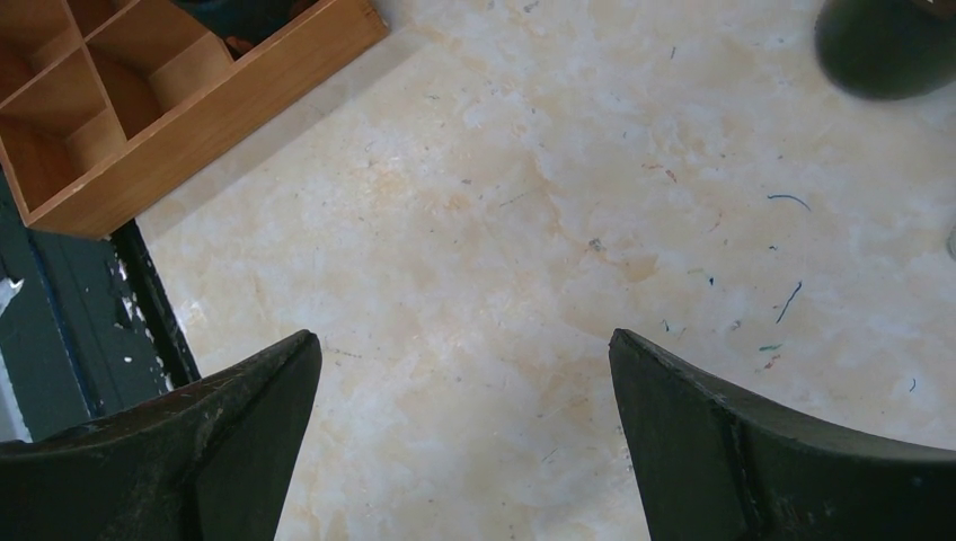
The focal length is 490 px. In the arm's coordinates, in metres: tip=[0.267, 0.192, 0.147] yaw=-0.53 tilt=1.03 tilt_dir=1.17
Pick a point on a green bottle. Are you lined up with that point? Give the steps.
Green bottle: at (884, 38)
Spot straight below the gripper: (516, 343)
Offset right in the image ≈ 0.171 m
Offset up in the image ≈ 0.134 m
Image right, in the arm's axes = (cos(yaw), sin(yaw)) = (cos(-0.53), sin(-0.53)) = (0.863, -0.506)
Image up, in the arm's axes = (-sin(yaw), cos(yaw)) = (0.506, 0.863)
Move = offset right × image right + offset up × image up = 0.171 × (0.863, -0.506) + 0.134 × (0.506, 0.863) = (0.215, 0.029) m
New position = tip + move = (0.267, 0.192) + (0.215, 0.029) = (0.482, 0.221) m
Length of the move = √(0.215² + 0.029²) = 0.217 m
Lined up (within 0.02 m)? 0.217 ≥ 0.02, so no
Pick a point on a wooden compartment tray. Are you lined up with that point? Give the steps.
Wooden compartment tray: at (131, 98)
Spot straight below the gripper: (516, 343)
Offset right in the image ≈ -0.255 m
Offset up in the image ≈ 0.161 m
Image right, in the arm's axes = (cos(yaw), sin(yaw)) = (cos(-0.53), sin(-0.53)) = (0.863, -0.506)
Image up, in the arm's axes = (-sin(yaw), cos(yaw)) = (0.506, 0.863)
Move = offset right × image right + offset up × image up = -0.255 × (0.863, -0.506) + 0.161 × (0.506, 0.863) = (-0.139, 0.268) m
New position = tip + move = (0.267, 0.192) + (-0.139, 0.268) = (0.128, 0.460) m
Length of the move = √((-0.139)² + 0.268²) = 0.302 m
Lined up (within 0.02 m)? 0.302 ≥ 0.02, so no
